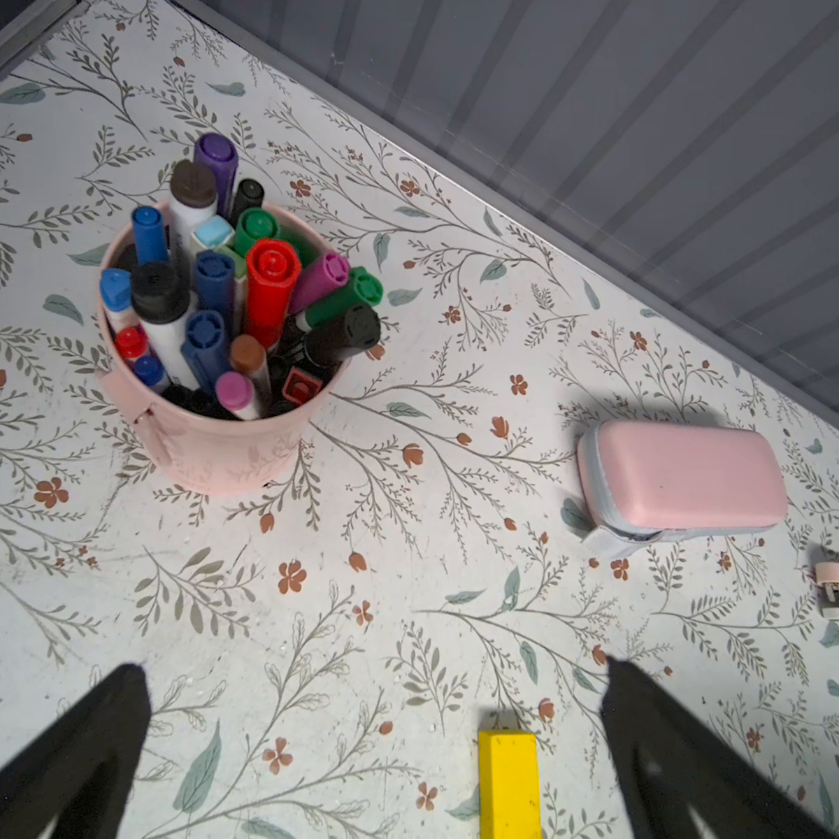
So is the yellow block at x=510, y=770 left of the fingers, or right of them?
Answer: right
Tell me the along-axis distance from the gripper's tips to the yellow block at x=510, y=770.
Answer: 0.081 m
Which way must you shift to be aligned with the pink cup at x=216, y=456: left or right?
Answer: left
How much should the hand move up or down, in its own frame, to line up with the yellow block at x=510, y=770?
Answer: 0.179 m down
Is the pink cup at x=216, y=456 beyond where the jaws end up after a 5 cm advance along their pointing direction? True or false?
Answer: true
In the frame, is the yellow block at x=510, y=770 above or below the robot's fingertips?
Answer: below
